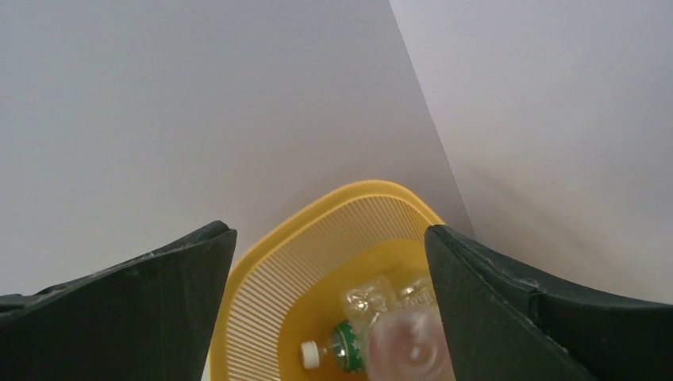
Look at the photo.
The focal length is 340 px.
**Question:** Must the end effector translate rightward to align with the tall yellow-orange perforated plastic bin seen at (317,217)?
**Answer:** No.

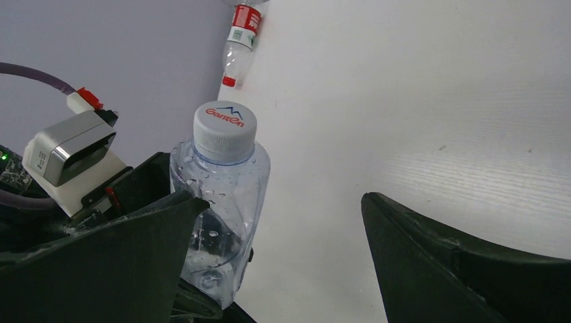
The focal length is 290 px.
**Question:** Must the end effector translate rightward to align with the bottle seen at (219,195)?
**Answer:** No.

